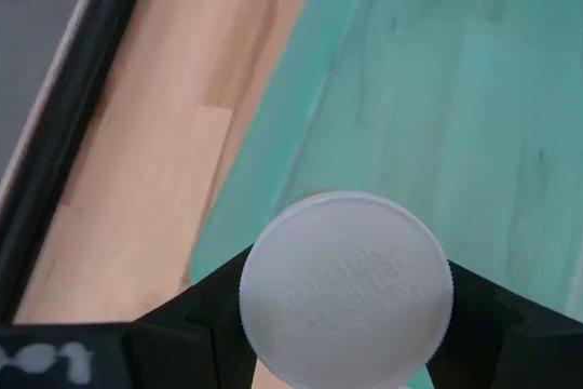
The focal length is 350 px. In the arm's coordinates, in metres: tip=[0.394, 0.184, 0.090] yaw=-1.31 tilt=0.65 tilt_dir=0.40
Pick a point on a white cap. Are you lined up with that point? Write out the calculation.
White cap: pixel (344, 293)
Going straight down, the gripper lands at: (338, 260)
Offset right in the image ≈ 0.002 m
Offset up in the image ≈ -0.011 m
Image right, in the arm's axes = (cos(yaw), sin(yaw)) = (cos(-1.31), sin(-1.31)) = (0.258, -0.966)
Image up, in the arm's axes = (-sin(yaw), cos(yaw)) = (0.966, 0.258)
Move = offset right × image right + offset up × image up = 0.002 × (0.258, -0.966) + (-0.011) × (0.966, 0.258) = (-0.010, -0.005) m
Target = tip + move = (0.394, 0.184) + (-0.010, -0.005) = (0.384, 0.179) m
Length of the move = √((-0.010)² + (-0.005)²) = 0.011 m
Lined up (within 0.02 m)? 0.011 < 0.02, so yes
